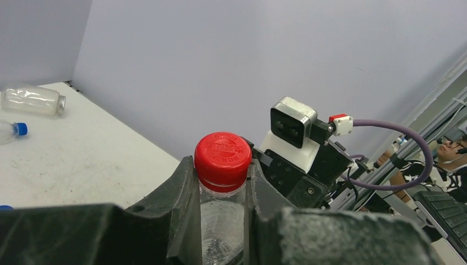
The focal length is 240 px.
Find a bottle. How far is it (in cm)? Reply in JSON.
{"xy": [25, 97], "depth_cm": 60.4}
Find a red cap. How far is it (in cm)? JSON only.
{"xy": [222, 151], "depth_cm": 12.8}
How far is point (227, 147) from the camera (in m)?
0.13
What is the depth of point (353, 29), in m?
0.64
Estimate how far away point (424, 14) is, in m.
0.61
